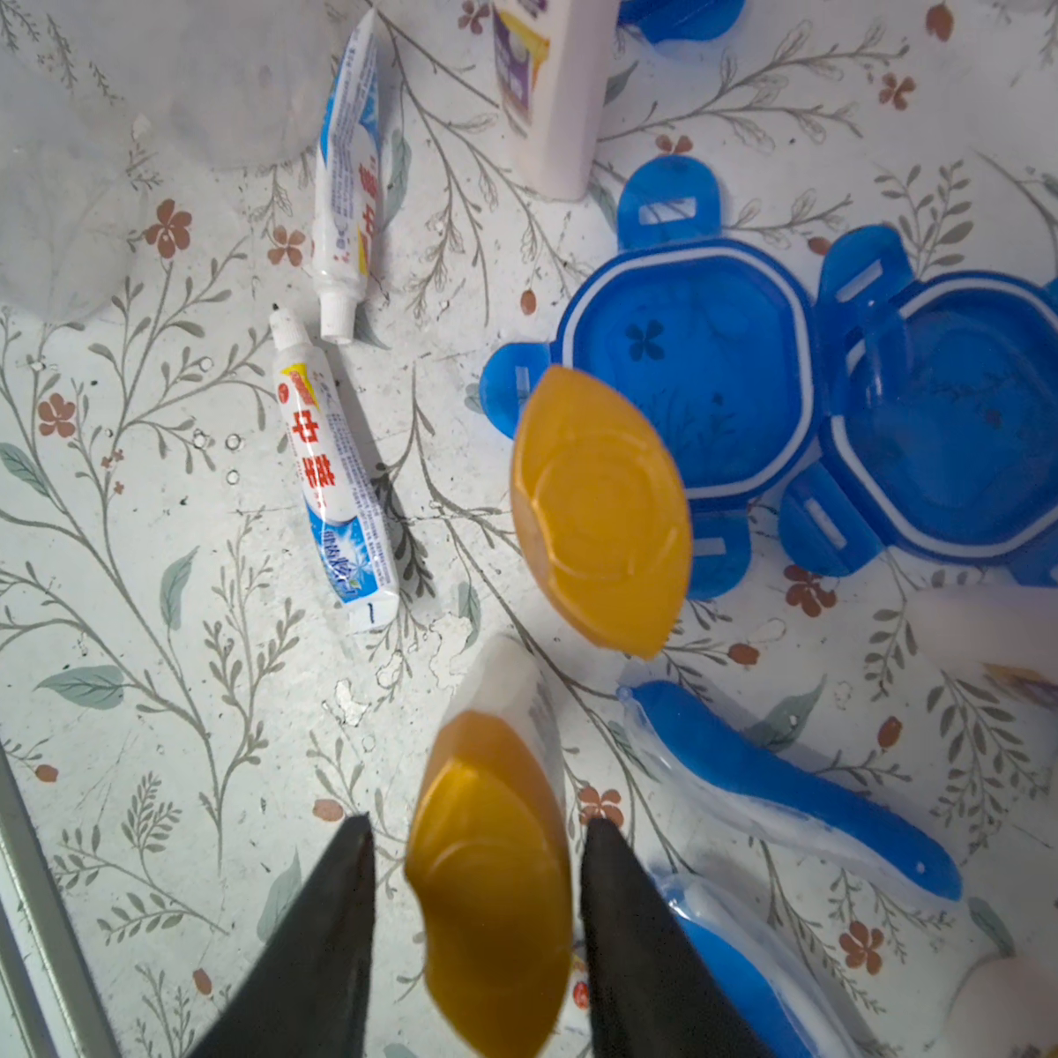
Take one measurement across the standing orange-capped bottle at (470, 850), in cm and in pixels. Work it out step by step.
Physical span ~ 2.3 cm
Edge pixels: (405, 857), (566, 840)
Span in pixels = sqrt((566 - 405)**2 + (857 - 840)**2) = 162 px
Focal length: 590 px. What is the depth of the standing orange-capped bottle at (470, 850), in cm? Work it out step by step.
Distance = focal length * physical span / span in pixels = 590 * 2.3 / 162 = 8.4 cm
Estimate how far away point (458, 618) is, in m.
0.20
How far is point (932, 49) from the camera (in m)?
0.20
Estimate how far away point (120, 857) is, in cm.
21.0
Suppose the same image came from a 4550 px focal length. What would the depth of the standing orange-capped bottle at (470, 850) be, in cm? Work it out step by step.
Distance = focal length * physical span / span in pixels = 4550 * 2.3 / 162 = 64.6 cm
